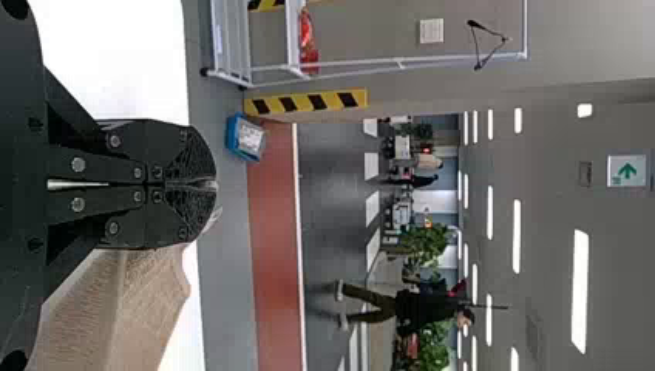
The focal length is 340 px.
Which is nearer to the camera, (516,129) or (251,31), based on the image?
(251,31)

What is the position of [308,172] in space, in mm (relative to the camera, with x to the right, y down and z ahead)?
(-199, -120, 3437)

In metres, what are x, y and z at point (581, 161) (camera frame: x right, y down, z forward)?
(2.625, -0.233, 3.424)

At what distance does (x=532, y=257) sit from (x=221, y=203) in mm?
4892

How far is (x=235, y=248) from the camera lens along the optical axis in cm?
209.4

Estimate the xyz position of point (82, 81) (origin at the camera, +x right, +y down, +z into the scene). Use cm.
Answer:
(-23.3, -9.8, 31.6)

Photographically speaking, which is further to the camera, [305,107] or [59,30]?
[305,107]

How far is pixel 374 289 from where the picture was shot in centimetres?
679.0

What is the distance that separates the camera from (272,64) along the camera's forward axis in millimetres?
2057

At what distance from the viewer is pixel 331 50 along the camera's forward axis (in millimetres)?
1955

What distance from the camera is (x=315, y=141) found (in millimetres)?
3696

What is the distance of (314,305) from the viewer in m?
3.586

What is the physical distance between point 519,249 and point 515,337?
1.592 meters

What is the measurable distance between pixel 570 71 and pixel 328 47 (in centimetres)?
126.0

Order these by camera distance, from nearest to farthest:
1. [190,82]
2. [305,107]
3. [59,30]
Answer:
1. [59,30]
2. [190,82]
3. [305,107]

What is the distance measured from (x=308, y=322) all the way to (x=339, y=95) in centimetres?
242.7

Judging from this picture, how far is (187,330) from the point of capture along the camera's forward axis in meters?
0.450

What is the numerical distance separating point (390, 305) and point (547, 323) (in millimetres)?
2070

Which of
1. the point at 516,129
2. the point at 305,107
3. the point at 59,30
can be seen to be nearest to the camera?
the point at 59,30

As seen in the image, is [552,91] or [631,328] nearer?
[552,91]

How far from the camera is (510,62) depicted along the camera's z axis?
1.693 metres

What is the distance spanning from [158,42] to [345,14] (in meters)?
1.734

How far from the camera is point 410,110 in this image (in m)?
2.291
